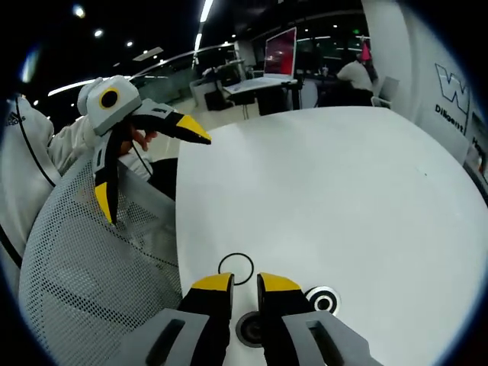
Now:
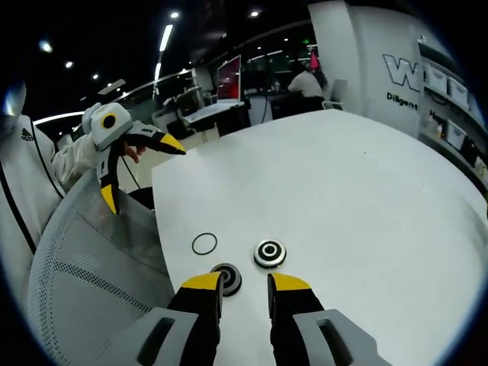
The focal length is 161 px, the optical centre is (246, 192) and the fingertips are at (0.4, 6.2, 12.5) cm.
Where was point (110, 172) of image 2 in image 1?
[108, 165]
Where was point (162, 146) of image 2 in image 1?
[178, 131]
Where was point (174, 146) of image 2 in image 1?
[193, 131]
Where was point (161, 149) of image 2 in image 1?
[176, 135]
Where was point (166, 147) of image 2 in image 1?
[184, 132]
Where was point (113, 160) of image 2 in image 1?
[113, 148]
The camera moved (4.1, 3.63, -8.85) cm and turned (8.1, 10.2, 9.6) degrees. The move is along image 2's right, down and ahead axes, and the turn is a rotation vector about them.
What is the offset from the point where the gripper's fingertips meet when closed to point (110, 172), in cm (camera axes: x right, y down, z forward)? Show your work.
Same point in image 1: (108, 165)
Lens distortion: significant, but it mostly cancels in the depth
Without the rotation = (108, 165) rotated by (-8.1, -10.2, -9.6) degrees = (48, 215)
Parallax in x = 48 - 110 = -62 px
Pixels from centre = 48 - 246 = -198 px
Depth = (focal length * move right - pixels from centre * move ahead) / parallax = (161 * 4.1 - (-198) * (-8.85)) / (-62) = (660.1 - 1752.3) / (-62) = -1092.2 / (-62) = 17.6 cm
Right of the camera ~ -20.2 cm
Down from the camera ~ -2.9 cm
Offset = (right, down, depth) - fingertips = (-20.2, -2.9, 17.6) - (0.4, 6.2, 12.5) = (-20.6, -9.1, 5.1) cm
Is that point where the fingertips would close? no
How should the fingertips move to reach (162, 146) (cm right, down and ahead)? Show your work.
Same point in image 1: (178, 131)
Lens distortion: too large to triangulate
Depth by eye ~ 22.3 cm
Right of the camera ~ -13.4 cm
Down from the camera ~ -7.2 cm
Offset = (right, down, depth) - fingertips = (-13.4, -7.2, 22.3) - (0.4, 6.2, 12.5) = (-13.8, -13.4, 9.8) cm
Is that point where the fingertips would close? no
